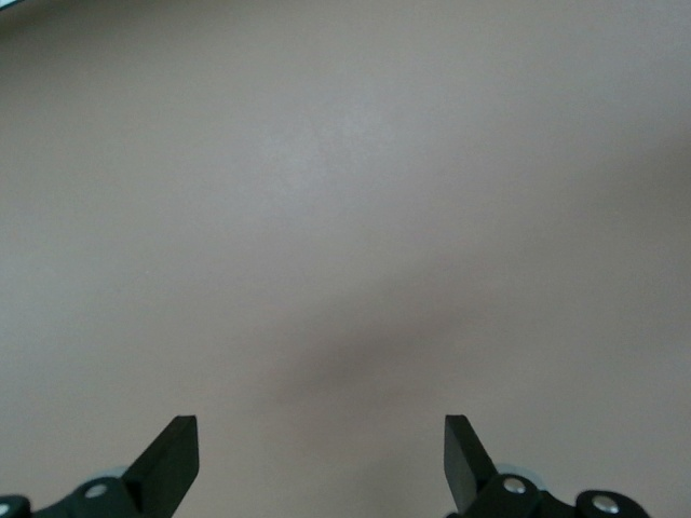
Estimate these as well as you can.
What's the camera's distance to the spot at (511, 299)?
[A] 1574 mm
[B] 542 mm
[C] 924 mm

[B]

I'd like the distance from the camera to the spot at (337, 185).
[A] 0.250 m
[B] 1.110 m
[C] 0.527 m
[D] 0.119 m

[C]

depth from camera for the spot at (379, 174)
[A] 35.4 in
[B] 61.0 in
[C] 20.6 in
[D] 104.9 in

[C]

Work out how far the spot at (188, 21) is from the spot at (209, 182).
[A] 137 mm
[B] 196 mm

[B]

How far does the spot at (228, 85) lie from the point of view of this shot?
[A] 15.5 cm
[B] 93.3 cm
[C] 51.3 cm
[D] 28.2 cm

[C]

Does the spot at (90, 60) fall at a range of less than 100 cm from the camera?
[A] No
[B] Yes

[B]

